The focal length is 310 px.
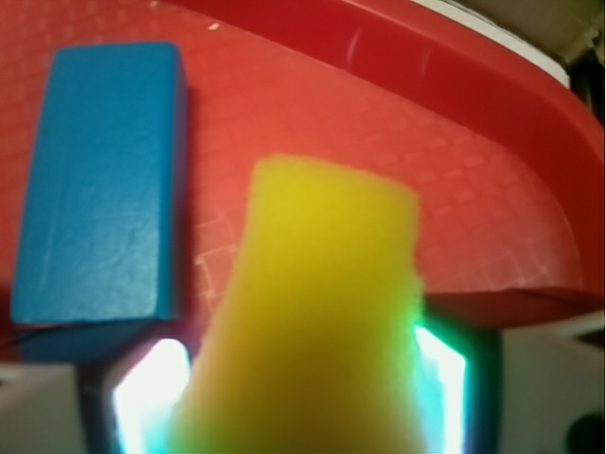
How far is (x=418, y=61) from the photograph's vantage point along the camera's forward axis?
0.265ft

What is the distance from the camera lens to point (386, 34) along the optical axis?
78 millimetres

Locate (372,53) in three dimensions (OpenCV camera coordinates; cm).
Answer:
(2.3, -4.9, 8.3)

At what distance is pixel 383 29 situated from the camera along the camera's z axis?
0.08 m

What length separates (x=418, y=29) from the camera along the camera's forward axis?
7.5 cm

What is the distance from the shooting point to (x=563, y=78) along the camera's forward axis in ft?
0.35

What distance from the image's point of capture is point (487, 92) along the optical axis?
0.08m

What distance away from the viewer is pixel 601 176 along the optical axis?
7.1 cm

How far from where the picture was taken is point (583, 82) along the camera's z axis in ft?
0.34

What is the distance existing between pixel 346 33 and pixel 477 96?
40 mm

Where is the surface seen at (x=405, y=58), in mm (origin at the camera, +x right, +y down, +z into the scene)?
(32, -47, 81)

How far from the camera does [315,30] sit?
3.29 inches

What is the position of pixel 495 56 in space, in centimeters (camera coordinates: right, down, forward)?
(5.3, -4.5, 7.5)
